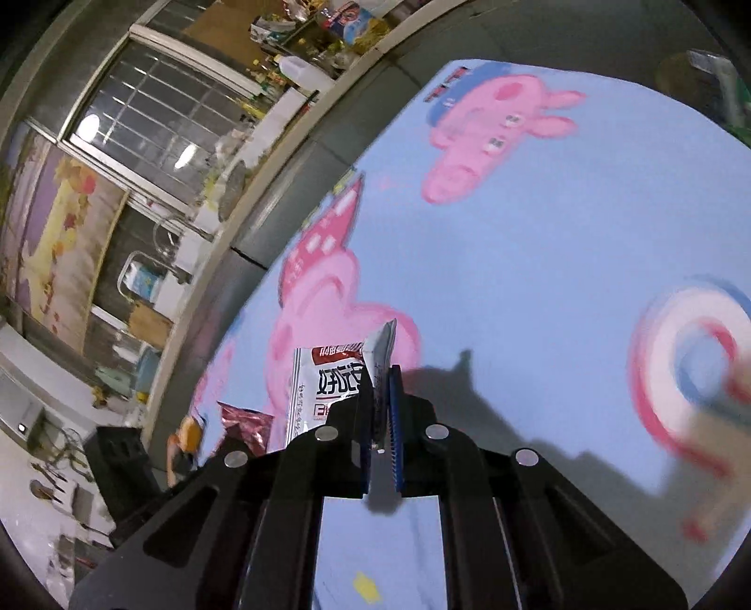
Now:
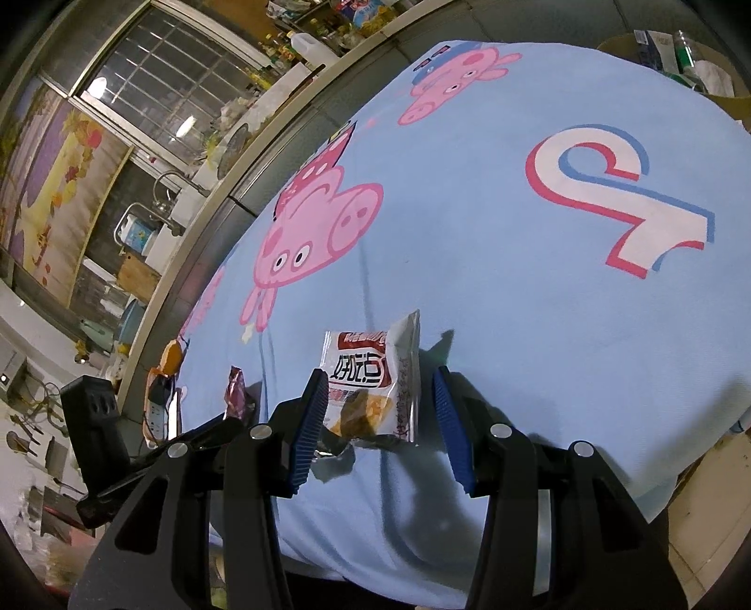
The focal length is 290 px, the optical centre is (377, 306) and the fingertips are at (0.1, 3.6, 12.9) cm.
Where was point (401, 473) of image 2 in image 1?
out of view
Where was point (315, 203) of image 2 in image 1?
[328, 311]
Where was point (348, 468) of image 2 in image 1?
out of view
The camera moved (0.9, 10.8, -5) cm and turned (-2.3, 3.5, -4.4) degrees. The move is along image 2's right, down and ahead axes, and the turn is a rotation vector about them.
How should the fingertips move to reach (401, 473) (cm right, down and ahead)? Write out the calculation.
Match in image 1: out of view, so can't triangulate
Depth ~ 11.4 cm
Right of the camera ~ 1.1 cm
Down from the camera ~ 7.5 cm
From the fingertips = (right, down, depth) - fingertips = (1.1, 7.5, 11.4) - (0.1, 3.6, 12.9) = (1.0, 3.9, -1.5) cm
Would closing now pinch that exact spot? no
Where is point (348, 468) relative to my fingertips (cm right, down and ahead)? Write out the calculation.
Match in image 1: out of view, so can't triangulate
Depth ~ 13.4 cm
Right of the camera ~ -1.5 cm
Down from the camera ~ 8.4 cm
From the fingertips = (right, down, depth) - fingertips = (-1.5, 8.4, 13.4) - (0.1, 3.6, 12.9) = (-1.6, 4.8, 0.5) cm
Would closing now pinch that exact spot? no
